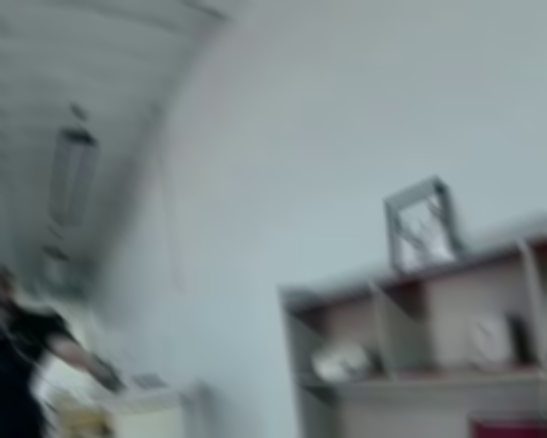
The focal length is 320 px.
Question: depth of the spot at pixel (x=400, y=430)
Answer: 68cm

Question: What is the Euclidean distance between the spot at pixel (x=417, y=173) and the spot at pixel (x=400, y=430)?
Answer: 65cm

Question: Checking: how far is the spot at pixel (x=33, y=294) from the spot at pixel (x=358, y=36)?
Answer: 569cm

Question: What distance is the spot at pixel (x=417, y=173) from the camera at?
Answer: 81cm

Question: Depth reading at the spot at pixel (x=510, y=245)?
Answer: 50cm

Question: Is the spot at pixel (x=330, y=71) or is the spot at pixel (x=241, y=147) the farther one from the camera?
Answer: the spot at pixel (x=241, y=147)

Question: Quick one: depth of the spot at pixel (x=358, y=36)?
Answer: 100cm

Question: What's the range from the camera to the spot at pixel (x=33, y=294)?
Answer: 441cm

